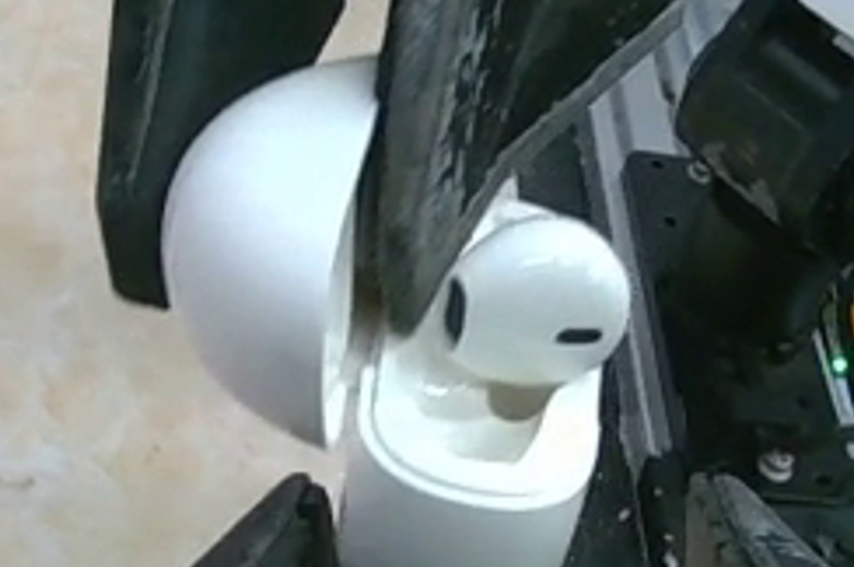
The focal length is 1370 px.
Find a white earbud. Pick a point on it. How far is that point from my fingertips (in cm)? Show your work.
Where the fingertips would meet: pixel (513, 511), depth ~ 14.9 cm
White earbud: pixel (537, 299), depth ~ 11.4 cm
Ahead = object depth - fingertip depth = 11.4 - 14.9 = -3.5 cm
Right of the fingertips ~ 0.2 cm
Down from the fingertips ~ -2.2 cm
Total distance = sqrt(ahead**2 + right**2 + down**2) = sqrt((-3.5)**2 + 0.2**2 + (-2.2)**2) = 4.1 cm
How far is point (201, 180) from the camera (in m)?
0.11
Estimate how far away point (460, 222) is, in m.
0.12
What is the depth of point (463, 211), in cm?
12.6
